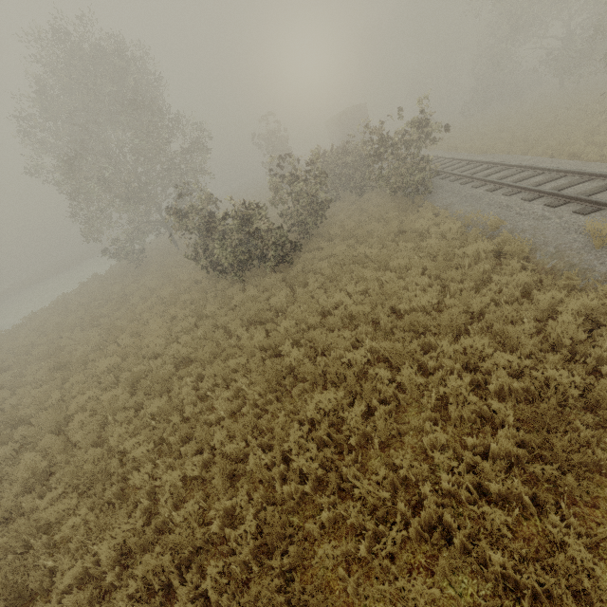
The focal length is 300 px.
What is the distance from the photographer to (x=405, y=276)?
962 cm

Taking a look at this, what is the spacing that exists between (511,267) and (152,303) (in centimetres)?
1530

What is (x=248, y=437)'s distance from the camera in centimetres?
600

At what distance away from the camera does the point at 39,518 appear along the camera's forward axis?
6074mm

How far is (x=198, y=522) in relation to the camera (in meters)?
5.28

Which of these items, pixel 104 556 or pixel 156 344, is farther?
pixel 156 344

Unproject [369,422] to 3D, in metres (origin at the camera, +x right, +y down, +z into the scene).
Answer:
(1.20, 2.17, 5.52)

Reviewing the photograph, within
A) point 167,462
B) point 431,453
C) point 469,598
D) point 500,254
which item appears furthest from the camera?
point 500,254

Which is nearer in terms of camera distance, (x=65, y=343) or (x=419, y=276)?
(x=419, y=276)

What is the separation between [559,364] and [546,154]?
44.3ft

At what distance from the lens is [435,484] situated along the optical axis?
4523mm

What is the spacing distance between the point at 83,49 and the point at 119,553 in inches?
913

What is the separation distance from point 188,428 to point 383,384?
4547 mm

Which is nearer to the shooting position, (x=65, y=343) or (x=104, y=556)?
(x=104, y=556)

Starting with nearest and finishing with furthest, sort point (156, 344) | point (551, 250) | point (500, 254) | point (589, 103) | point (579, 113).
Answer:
point (551, 250) → point (500, 254) → point (156, 344) → point (579, 113) → point (589, 103)

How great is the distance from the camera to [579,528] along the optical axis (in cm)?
343

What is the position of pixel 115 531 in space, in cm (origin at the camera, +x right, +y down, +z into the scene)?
(-312, 378, 503)

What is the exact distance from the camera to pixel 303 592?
3.80 m

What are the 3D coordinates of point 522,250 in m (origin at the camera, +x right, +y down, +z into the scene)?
(5.77, -1.39, 8.02)

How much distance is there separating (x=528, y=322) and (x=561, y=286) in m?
1.44

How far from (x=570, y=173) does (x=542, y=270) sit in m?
5.68

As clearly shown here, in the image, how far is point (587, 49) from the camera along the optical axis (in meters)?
21.7
